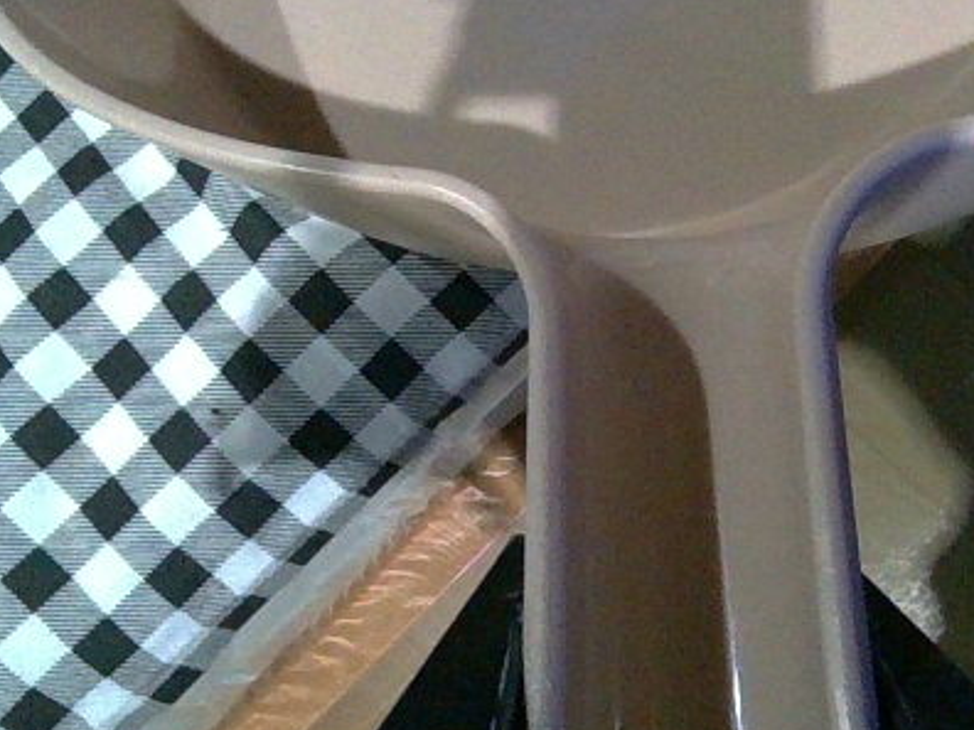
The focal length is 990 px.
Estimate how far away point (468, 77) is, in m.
0.18
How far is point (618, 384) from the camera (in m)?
0.10
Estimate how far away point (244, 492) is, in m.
0.21
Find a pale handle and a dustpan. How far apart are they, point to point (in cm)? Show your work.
Pale handle: at (697, 674), depth ~ 8.7 cm
Dustpan: at (653, 35), depth ~ 17.7 cm
Difference across the image ~ 8.7 cm
Depth difference = 17.7 - 8.7 = 9.0 cm
Distance = sqrt(difference across the image**2 + depth difference**2) = sqrt(8.7**2 + 9.0**2) = 12.5 cm
